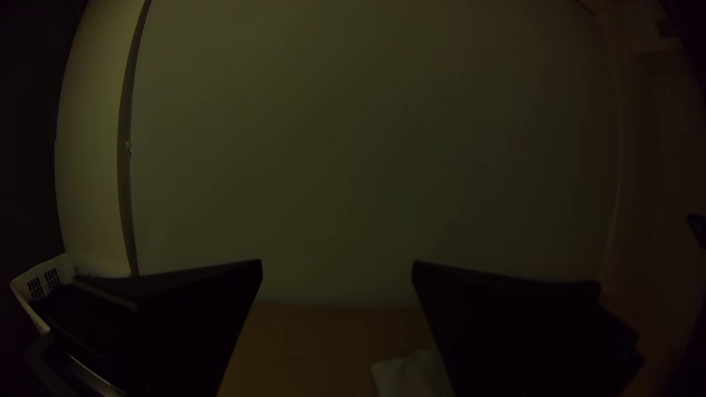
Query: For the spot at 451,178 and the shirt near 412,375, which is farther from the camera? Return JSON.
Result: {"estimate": "spot at 451,178"}
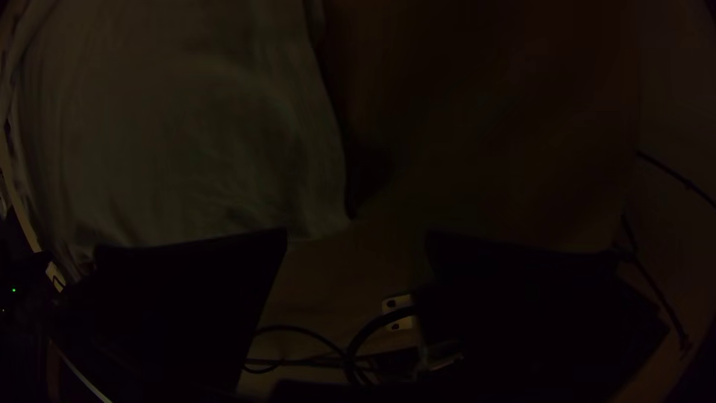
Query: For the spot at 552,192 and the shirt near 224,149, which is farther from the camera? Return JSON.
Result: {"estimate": "spot at 552,192"}
